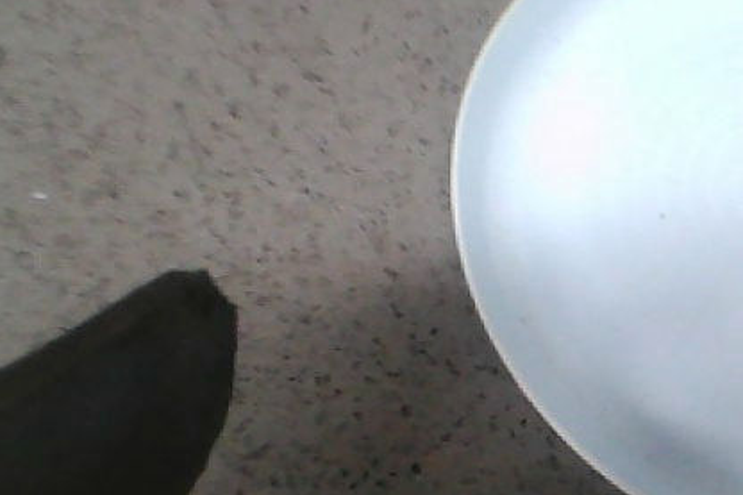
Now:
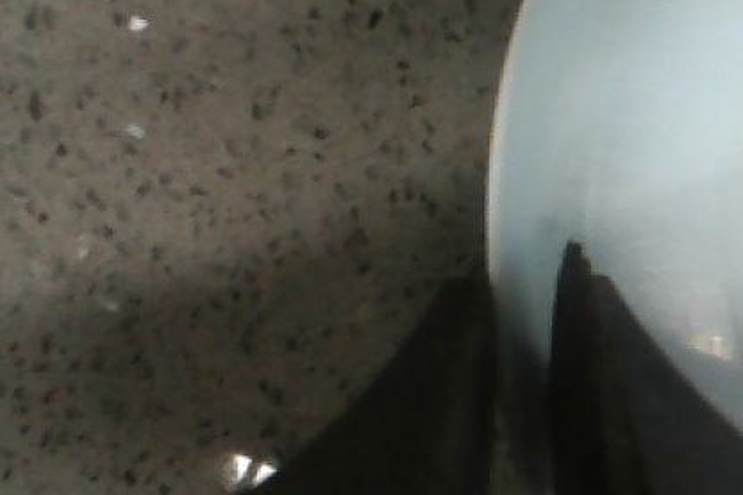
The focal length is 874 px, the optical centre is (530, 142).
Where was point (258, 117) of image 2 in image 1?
[393, 132]
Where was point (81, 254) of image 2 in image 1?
[293, 200]
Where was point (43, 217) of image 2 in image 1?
[275, 181]
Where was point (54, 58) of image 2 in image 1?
[288, 104]
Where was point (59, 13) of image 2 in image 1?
[293, 83]
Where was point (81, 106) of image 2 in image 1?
[300, 127]
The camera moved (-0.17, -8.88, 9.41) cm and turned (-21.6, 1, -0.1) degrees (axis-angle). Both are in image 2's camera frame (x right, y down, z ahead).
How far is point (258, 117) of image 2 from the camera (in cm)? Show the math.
Same point in image 1: (393, 132)
Lens distortion: small
Corrected for the turn = (393, 132) rotated by (21.6, -1, 0.1) degrees = (366, -217)
Disparity in y = -217 − 117 = -334 px
Pixels from centre = -217 − 142 = -359 px
Depth = (focal length × move down − pixels from centre × move ahead) ÷ disparity = (874 × (-8.88) − (-359) × 9.41) ÷ (-334) = (-7761.12 − (-3378.19)) ÷ (-334) = -4382.93 ÷ (-334) = 13.1 cm
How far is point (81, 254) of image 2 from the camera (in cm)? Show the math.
Same point in image 1: (293, 200)
Lens distortion: small
Corrected for the turn = (293, 200) rotated by (21.6, -1, 0.1) degrees = (265, -140)
Disparity in y = -140 − 254 = -394 px
Pixels from centre = -140 − 142 = -282 px
Depth = (focal length × move down − pixels from centre × move ahead) ÷ disparity = (874 × (-8.88) − (-282) × 9.41) ÷ (-394) = (-7761.12 − (-2653.62)) ÷ (-394) = -5107.5 ÷ (-394) = 13.0 cm
